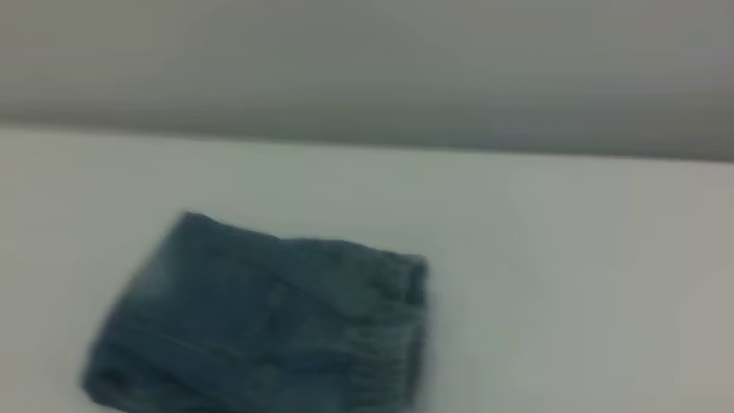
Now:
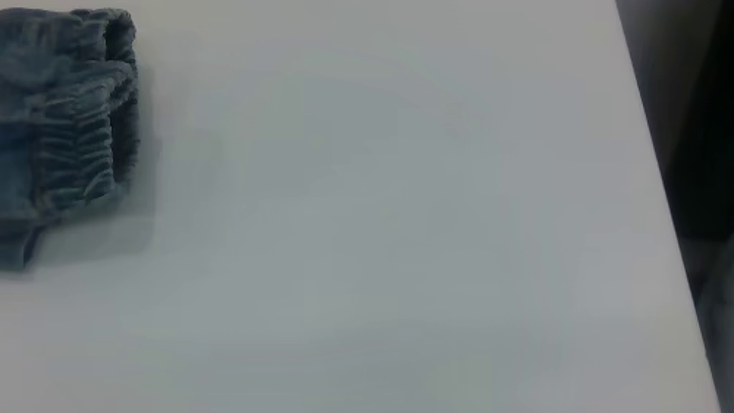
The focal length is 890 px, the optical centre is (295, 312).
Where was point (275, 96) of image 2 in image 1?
[537, 331]
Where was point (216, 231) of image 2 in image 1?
out of view
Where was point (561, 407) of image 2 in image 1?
out of view
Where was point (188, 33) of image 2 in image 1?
[472, 266]
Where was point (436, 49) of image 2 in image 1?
[684, 307]
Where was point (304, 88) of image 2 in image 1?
[563, 327]
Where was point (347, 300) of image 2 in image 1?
out of view
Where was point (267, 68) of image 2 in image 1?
[534, 305]
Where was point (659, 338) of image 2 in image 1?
out of view
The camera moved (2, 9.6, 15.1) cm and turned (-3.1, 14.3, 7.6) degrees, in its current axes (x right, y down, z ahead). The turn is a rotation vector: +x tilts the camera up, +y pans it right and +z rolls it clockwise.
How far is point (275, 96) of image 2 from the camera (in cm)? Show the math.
In image 1: (537, 331)
Lens distortion: small
With the camera's turn undone = (537, 331) rotated by (3.1, -14.3, -7.6) degrees = (307, 266)
Parallax in y = 266 - 96 = 170 px
Pixels from centre = 266 - 312 = -46 px
Depth = (focal length * move down - pixels from centre * move ahead) / parallax = (890 * 9.6 - (-46) * 15.1) / 170 = (8544 - (-694.6)) / 170 = 9238.6 / 170 = 54.3 cm
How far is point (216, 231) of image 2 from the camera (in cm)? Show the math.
In image 1: out of view, so can't triangulate
Depth by eye ≈ 50.4 cm
